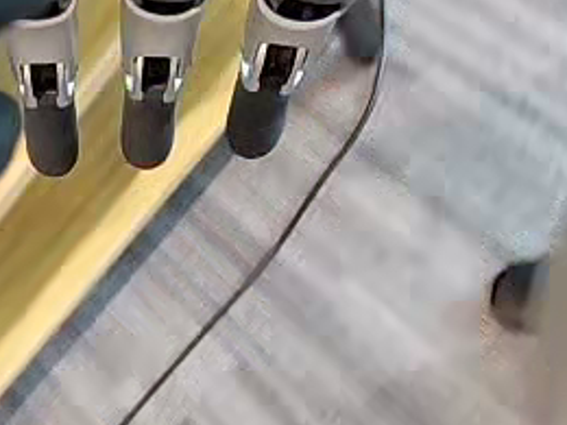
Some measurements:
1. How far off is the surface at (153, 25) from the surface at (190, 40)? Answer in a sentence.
The surface at (190, 40) and the surface at (153, 25) sit about 1.3 cm from each other.
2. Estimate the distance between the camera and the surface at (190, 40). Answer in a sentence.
The distance between the lens and the surface at (190, 40) is 15.0 cm.
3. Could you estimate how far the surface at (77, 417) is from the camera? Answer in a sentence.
By my estimate, the surface at (77, 417) is 60.4 cm from the camera.
